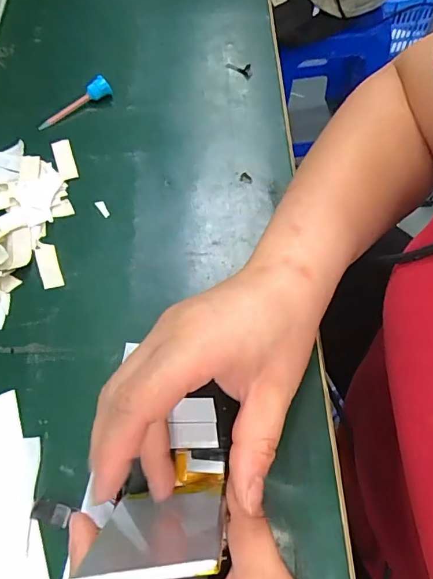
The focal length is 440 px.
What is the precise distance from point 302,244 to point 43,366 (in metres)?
0.200

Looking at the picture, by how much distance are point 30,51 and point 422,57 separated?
0.384 m

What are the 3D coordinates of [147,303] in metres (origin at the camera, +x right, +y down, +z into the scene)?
(-0.052, 0.011, 0.336)

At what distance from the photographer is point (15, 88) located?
44.4 cm

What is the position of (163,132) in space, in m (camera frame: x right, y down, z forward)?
(-0.048, -0.144, 0.406)

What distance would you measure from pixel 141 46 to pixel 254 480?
44.6 centimetres

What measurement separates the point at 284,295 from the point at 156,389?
79 millimetres

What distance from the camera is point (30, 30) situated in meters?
0.473

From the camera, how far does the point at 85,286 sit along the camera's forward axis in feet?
1.128

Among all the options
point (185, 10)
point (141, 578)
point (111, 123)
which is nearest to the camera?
point (141, 578)

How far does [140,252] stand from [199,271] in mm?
52

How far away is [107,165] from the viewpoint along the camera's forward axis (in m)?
0.393

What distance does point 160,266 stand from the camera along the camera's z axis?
0.348 meters

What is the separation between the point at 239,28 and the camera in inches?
18.37

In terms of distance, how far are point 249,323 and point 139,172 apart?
9.04 inches

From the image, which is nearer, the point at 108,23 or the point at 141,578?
the point at 141,578

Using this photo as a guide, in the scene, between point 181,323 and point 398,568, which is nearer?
point 181,323

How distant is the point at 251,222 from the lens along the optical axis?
1.196 feet

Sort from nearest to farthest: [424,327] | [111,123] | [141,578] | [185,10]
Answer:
[141,578]
[424,327]
[111,123]
[185,10]

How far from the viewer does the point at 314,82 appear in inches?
51.92

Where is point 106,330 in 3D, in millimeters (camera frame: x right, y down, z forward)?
(-80, 30, 327)

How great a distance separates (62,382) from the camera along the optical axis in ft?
1.024

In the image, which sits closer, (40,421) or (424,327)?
(424,327)
